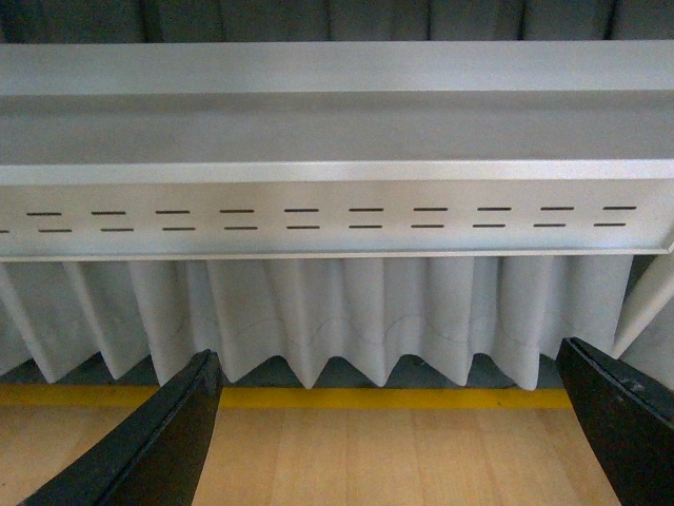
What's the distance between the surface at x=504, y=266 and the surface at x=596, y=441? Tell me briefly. Estimated: 67.4 cm.
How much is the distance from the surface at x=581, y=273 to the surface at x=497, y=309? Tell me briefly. About 15.1 cm apart.
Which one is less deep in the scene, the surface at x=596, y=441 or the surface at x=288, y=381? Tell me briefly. Closer: the surface at x=596, y=441
